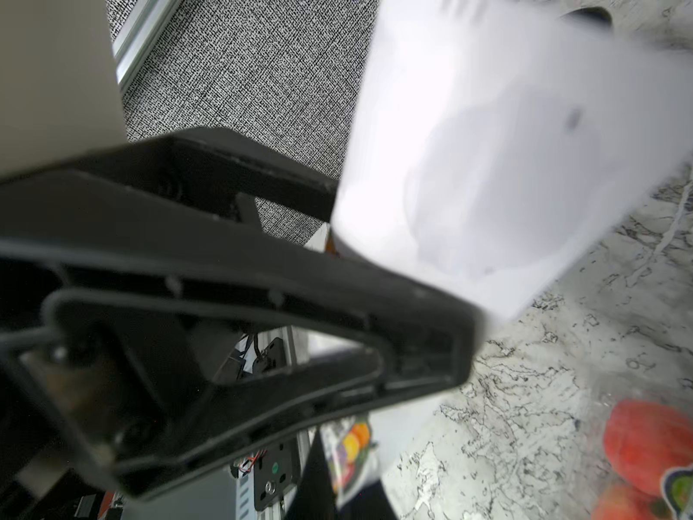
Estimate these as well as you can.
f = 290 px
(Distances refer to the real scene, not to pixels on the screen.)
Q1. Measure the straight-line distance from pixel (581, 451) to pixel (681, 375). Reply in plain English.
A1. The actual distance between pixel (581, 451) and pixel (681, 375) is close to 7.1 centimeters.

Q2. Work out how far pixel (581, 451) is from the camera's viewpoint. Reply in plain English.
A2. Pixel (581, 451) has a depth from the camera of 19.1 centimeters.

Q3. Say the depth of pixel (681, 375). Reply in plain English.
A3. In this image, the depth of pixel (681, 375) is roughly 17.7 centimeters.

